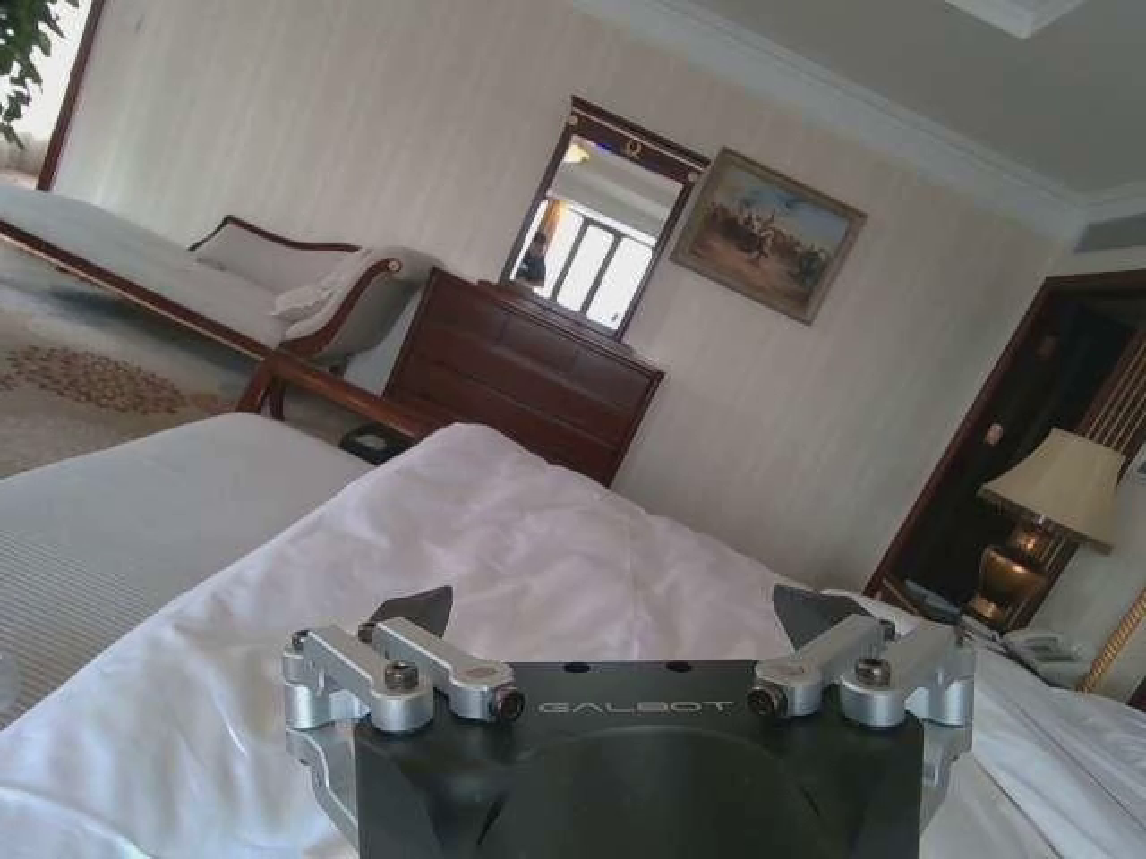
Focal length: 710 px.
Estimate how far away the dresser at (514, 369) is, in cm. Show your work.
Physical size ≈ 114.5 cm
Edge pixels: (411, 328), (639, 419)
Apparent size = √((639 - 411)² + (419 - 328)²) = 245 px
Distance from the camera = focal length × physical size / apparent size = 710 × 114.5 / 245 = 331.8 cm
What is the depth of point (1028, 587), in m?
2.460
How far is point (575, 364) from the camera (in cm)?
327.8
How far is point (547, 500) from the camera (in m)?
1.469
